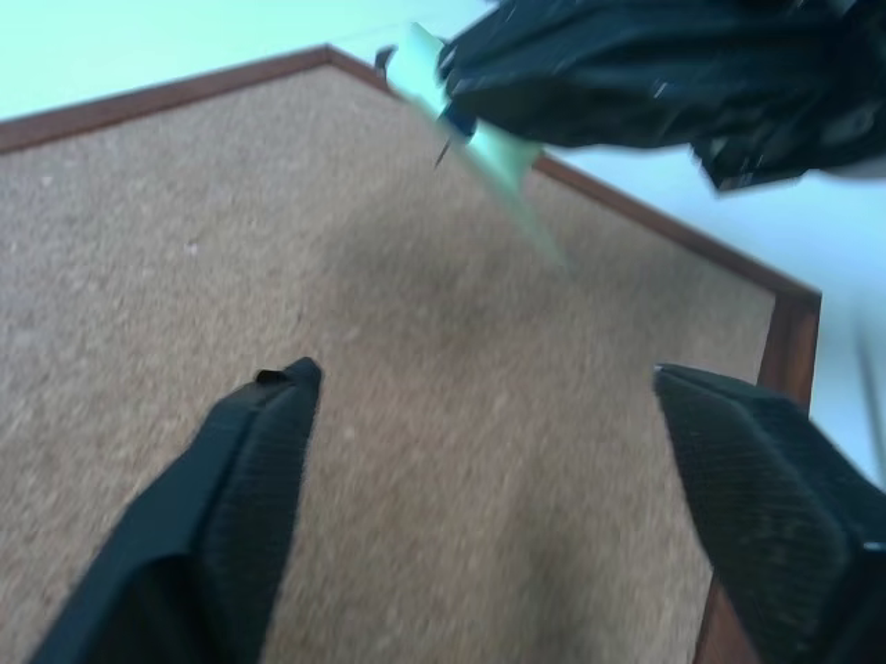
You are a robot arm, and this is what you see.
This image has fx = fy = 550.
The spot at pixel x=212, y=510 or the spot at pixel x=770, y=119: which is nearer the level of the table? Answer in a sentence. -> It's the spot at pixel x=212, y=510.
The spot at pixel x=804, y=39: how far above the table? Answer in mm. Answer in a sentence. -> Its height is 106 mm.
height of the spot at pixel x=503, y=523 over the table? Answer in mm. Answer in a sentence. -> Its height is 0 mm.
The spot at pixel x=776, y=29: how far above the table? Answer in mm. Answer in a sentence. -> Its height is 106 mm.
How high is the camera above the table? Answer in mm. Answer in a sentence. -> The camera is at 122 mm.
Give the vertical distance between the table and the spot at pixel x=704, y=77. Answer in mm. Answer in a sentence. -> Its height is 97 mm.
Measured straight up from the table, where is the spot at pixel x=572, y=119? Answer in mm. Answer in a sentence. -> Its height is 84 mm.
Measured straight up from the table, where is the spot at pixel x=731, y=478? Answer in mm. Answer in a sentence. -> It's 63 mm up.
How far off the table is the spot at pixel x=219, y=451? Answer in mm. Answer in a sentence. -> Its height is 58 mm.
